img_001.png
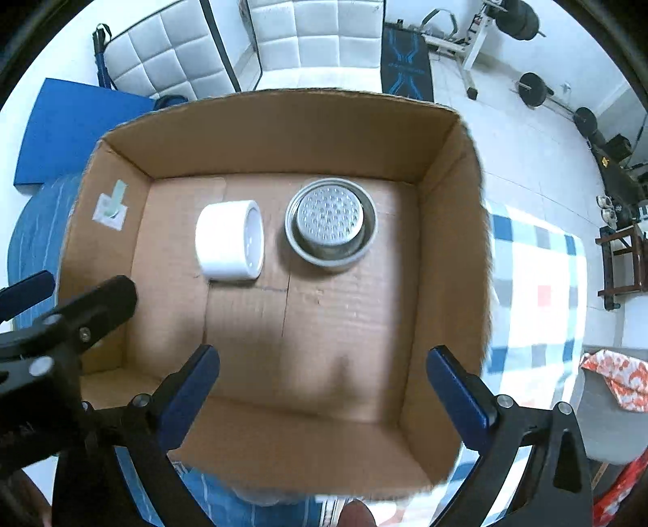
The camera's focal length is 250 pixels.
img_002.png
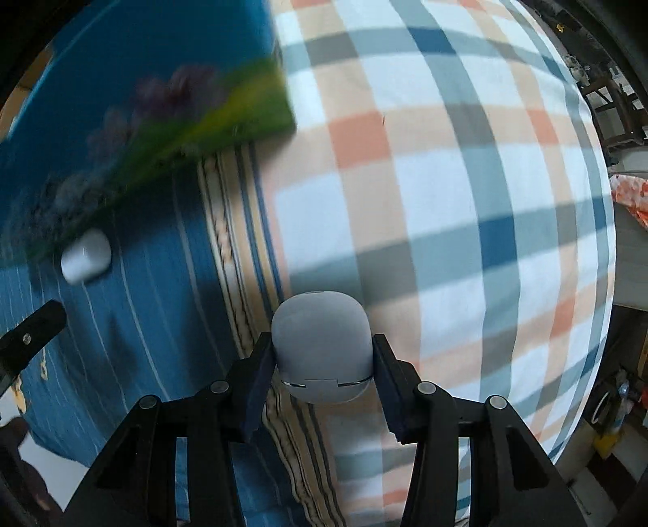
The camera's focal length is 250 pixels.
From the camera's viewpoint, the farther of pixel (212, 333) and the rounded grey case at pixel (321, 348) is pixel (212, 333).
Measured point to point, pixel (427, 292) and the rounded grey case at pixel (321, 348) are 73 mm apart.
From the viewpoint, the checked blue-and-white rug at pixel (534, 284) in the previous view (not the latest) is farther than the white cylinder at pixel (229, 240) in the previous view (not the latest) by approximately 41 mm.
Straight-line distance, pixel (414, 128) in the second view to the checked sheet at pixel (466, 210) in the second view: 56 mm.
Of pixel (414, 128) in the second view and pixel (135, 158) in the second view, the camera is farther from pixel (414, 128) in the second view.
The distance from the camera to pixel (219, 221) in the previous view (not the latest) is 167 mm.
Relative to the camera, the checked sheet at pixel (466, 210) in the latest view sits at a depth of 126 mm.
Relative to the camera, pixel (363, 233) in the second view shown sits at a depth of 133 mm.
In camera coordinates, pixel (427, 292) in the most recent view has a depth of 134 mm.
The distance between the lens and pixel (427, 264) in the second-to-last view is 194 mm.
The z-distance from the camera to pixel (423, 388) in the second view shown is 70 mm.
